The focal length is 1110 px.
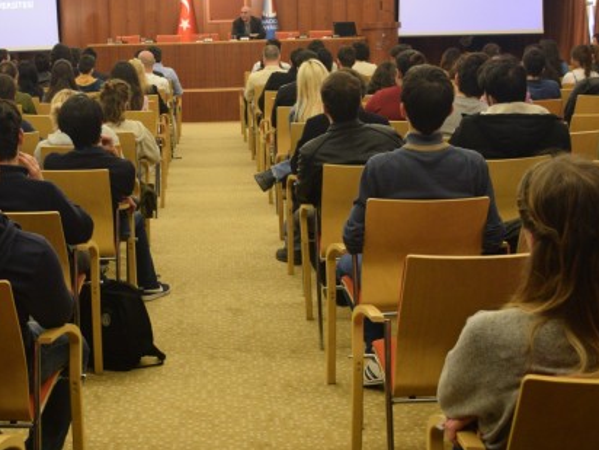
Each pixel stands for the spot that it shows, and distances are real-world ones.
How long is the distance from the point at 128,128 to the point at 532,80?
360cm

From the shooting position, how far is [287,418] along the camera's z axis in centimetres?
427

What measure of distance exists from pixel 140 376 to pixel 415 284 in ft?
6.81

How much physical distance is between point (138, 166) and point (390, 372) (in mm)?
3976

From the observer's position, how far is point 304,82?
7009mm

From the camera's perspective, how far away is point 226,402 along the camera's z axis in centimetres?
445

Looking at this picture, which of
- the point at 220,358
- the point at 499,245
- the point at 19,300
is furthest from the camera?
the point at 220,358

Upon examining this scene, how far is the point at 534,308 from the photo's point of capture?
2245mm

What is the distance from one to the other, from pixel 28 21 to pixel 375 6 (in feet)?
18.7

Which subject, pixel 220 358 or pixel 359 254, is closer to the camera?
pixel 359 254

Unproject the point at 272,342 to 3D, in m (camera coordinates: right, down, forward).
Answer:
(-0.13, 0.56, 5.27)

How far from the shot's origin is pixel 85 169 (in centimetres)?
527

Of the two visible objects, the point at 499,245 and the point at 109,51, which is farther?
the point at 109,51

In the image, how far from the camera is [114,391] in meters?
4.62

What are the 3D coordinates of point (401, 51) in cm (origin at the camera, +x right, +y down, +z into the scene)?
(86, -146, 956)

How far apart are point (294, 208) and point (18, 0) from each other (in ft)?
42.7

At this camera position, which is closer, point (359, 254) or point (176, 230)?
point (359, 254)

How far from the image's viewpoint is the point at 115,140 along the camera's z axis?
6172mm

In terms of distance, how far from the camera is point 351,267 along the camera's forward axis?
443 cm

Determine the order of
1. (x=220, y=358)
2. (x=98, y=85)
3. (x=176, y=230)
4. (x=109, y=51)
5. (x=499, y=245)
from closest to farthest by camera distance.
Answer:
(x=499, y=245) < (x=220, y=358) < (x=176, y=230) < (x=98, y=85) < (x=109, y=51)

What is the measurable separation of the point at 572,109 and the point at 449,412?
19.4ft

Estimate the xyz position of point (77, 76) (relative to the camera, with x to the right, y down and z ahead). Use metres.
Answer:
(-2.08, -1.39, 10.31)

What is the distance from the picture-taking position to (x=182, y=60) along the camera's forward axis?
53.6ft
